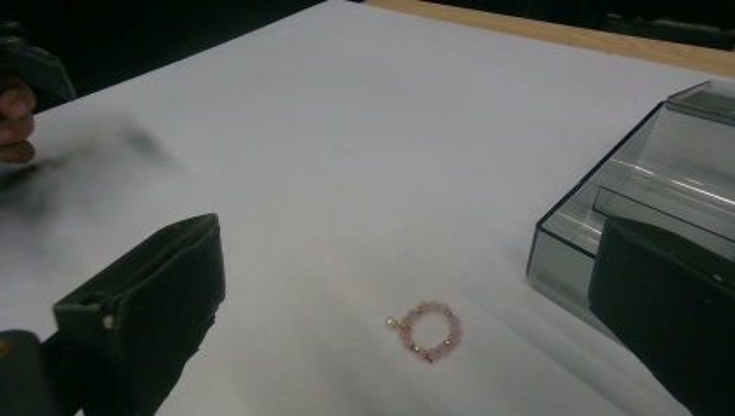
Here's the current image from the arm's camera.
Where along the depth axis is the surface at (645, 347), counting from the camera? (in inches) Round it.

3

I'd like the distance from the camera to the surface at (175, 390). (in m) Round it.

0.17

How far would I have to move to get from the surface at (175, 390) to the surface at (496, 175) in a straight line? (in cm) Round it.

21

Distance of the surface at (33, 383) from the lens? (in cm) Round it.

5

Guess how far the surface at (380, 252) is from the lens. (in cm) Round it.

21

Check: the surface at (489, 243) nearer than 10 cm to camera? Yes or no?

No

